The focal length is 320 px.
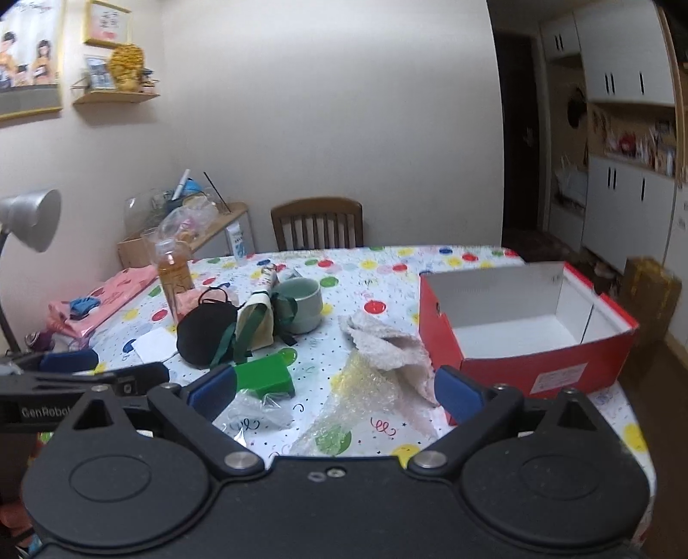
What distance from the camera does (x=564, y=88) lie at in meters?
2.01

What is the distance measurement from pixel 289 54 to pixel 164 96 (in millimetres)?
658

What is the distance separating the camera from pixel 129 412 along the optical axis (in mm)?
73

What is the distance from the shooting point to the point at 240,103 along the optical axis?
126.6 centimetres

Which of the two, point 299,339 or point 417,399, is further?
point 299,339

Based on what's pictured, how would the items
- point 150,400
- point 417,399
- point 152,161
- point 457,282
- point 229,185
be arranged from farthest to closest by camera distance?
point 229,185
point 152,161
point 457,282
point 417,399
point 150,400

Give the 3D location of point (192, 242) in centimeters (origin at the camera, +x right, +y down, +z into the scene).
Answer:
(-52.7, -18.5, 106.8)

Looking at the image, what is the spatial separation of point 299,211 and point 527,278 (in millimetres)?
1173

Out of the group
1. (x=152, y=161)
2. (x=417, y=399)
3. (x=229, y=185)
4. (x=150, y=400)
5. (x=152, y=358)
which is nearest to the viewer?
(x=150, y=400)

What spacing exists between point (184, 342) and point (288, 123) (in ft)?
3.87

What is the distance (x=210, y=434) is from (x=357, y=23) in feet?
5.23

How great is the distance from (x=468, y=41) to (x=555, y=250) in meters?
2.02

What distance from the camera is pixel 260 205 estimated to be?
1.50 metres

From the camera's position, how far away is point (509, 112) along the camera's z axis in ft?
7.85

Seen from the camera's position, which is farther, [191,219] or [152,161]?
[152,161]

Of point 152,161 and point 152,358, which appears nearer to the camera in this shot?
point 152,358

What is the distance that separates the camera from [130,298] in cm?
76.5

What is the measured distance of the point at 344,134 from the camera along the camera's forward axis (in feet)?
4.33

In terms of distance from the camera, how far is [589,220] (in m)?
1.98

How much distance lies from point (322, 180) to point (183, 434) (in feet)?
4.84

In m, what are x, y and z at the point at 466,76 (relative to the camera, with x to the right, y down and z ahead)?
(0.584, -0.985, 1.128)

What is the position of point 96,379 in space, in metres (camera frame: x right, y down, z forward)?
(-0.120, 0.043, 0.122)

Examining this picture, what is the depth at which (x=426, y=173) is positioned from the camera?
4.495 feet
